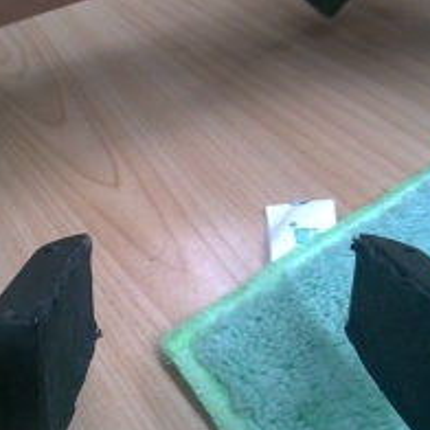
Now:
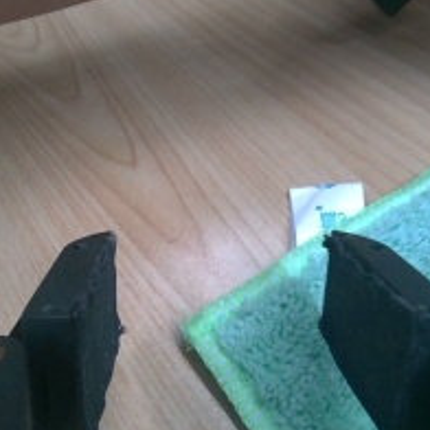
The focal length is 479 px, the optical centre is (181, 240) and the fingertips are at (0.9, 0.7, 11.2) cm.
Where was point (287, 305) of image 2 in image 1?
[262, 318]
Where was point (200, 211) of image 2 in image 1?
[180, 229]
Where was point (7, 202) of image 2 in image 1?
out of view
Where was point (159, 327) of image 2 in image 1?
[140, 342]
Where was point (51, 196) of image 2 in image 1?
[38, 218]
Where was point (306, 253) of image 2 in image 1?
[279, 268]
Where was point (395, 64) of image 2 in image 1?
[350, 75]
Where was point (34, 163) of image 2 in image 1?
[21, 186]
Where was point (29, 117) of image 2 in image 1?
[16, 141]
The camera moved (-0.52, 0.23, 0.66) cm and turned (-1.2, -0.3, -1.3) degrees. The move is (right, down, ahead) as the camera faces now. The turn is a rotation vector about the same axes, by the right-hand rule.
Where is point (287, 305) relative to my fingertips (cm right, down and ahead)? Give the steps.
In image 1: (262, 318)
Lens distortion: small
With the camera's turn undone = (262, 318) rotated by (1.2, 0.3, 1.3) degrees = (263, 310)
Shift in x = 263 − 287 = -24 px
Pixels from centre = 263 − 181 = 82 px
Depth = (focal length × move right − pixels from centre × move ahead) / shift = (479 × (-0.52) − 82 × 0.66) / (-24) = (-249.08 − 54.12) / (-24) = -303.2 / (-24) = 12.6 cm
Right of the camera = (x − centre x) × depth / focal length = (287 − 181) × 12.6 / 479 = 2.8 cm
Down from the camera = (y − centre y) × depth / focal length = (305 − 240) × 12.6 / 479 = 1.7 cm
From the fingertips = (right, down, depth) − fingertips = (2.8, 1.7, 12.6) − (0.9, 0.7, 11.2) = (1.9, 1.0, 1.4) cm
If I closed now, would that point be between the fingertips? maybe
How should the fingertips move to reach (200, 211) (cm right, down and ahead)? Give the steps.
In image 1: (180, 229)
Lens distortion: small
With the camera's turn undone = (180, 229) rotated by (1.2, 0.3, 1.3) degrees = (183, 219)
Shift in x = 183 − 200 = -17 px
Pixels from centre = 183 − 181 = 2 px
Depth = (focal length × move right − pixels from centre × move ahead) / shift = (479 × (-0.52) − 2 × 0.66) / (-17) = (-249.08 − 1.32) / (-17) = -250.4 / (-17) = 14.7 cm
Right of the camera = (x − centre x) × depth / focal length = (200 − 181) × 14.7 / 479 = 0.6 cm
Down from the camera = (y − centre y) × depth / focal length = (211 − 240) × 14.7 / 479 = -0.9 cm
From the fingertips = (right, down, depth) − fingertips = (0.6, -0.9, 14.7) − (0.9, 0.7, 11.2) = (-0.3, -1.6, 3.5) cm
If I closed now, would that point be between the fingertips? no
